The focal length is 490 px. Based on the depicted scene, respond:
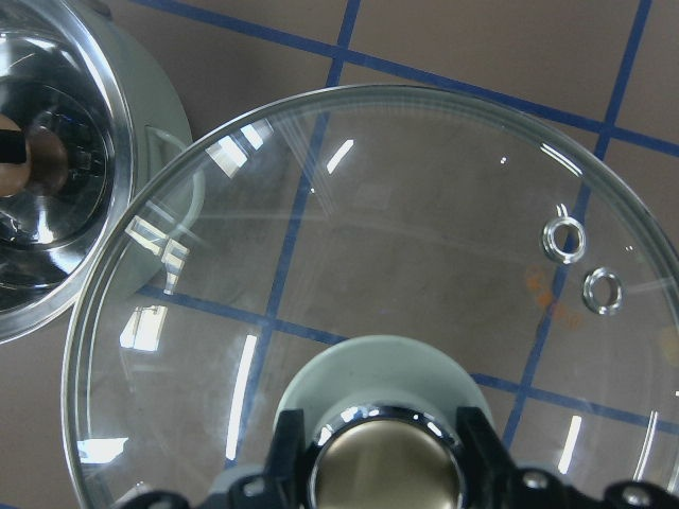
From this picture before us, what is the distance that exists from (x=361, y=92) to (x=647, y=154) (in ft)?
1.06

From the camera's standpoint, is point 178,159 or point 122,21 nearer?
point 178,159

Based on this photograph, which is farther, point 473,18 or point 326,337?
point 473,18

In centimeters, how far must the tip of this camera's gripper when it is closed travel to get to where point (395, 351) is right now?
2.8

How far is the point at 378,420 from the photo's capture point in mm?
135

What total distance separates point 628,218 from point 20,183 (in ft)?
1.25

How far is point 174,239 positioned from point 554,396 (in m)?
0.35

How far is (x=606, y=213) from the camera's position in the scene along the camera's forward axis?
22.5 centimetres

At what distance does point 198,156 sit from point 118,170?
0.336ft

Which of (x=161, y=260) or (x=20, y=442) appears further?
(x=20, y=442)

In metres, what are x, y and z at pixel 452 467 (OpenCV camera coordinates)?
(0.028, 0.058, 0.131)

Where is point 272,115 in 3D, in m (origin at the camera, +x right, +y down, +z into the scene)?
(-0.032, -0.059, 0.212)

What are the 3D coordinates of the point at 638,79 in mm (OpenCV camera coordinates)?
(246, -145, 411)

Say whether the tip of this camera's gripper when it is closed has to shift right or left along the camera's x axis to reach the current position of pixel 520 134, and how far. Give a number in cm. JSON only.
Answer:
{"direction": "right", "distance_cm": 6.8}

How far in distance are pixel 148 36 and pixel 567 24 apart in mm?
348

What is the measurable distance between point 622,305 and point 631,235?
0.04 metres

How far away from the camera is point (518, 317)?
40.9 centimetres

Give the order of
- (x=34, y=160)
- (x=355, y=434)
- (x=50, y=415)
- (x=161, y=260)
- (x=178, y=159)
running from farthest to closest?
(x=50, y=415) > (x=34, y=160) > (x=161, y=260) > (x=178, y=159) > (x=355, y=434)

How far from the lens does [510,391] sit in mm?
453

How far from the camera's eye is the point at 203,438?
246 millimetres

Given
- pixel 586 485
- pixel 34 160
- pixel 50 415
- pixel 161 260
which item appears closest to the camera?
pixel 161 260

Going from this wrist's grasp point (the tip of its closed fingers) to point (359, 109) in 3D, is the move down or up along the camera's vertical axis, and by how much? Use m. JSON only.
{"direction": "up", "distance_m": 0.123}

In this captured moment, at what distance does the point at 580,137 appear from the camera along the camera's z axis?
41.7 cm

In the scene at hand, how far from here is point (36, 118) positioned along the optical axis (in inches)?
14.59

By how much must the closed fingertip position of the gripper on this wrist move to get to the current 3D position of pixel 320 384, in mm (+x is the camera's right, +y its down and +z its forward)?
(-19, -17, 0)

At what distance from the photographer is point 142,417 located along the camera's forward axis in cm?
22.7

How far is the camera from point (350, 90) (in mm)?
212
